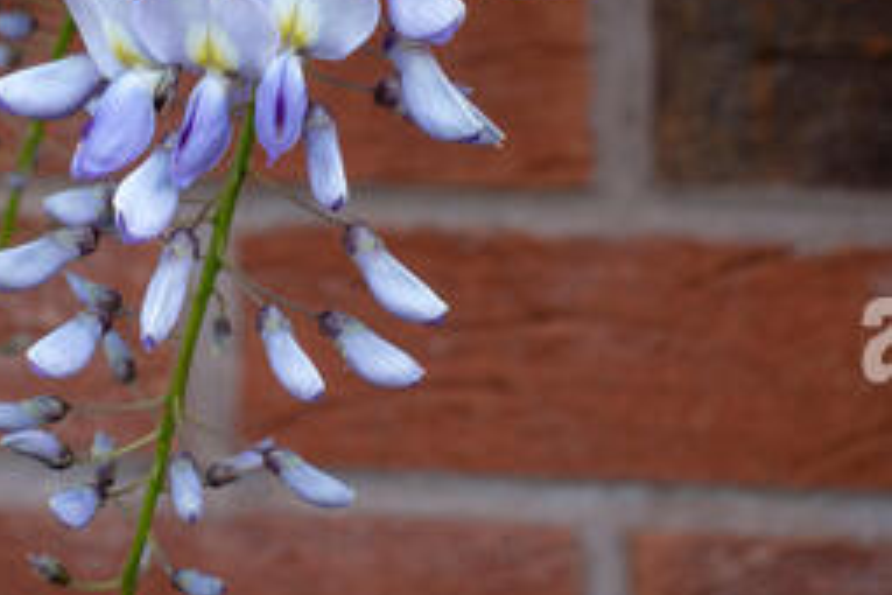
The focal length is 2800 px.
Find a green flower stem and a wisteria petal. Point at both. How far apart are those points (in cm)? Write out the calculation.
Green flower stem: at (180, 383), depth ≈ 47.4 cm
Wisteria petal: at (169, 292), depth ≈ 46.4 cm
Offset in the image plane ≈ 1.7 cm
Depth offset = 47.4 - 46.4 = 1.0 cm
Distance = sqrt(offset in the image plane^2 + depth offset^2) = sqrt(1.7^2 + 1.0^2) = 2.0 cm
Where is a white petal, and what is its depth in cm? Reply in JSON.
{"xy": [103, 12], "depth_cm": 45.7}
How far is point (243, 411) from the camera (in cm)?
73.7
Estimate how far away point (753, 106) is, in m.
0.711
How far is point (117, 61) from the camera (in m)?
0.459
